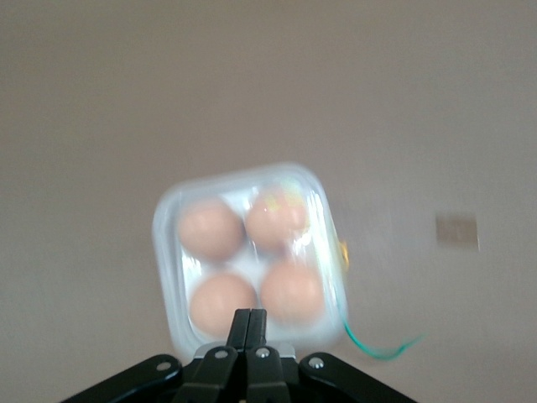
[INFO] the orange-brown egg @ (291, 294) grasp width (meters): 0.036
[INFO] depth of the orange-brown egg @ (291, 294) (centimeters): 18.4
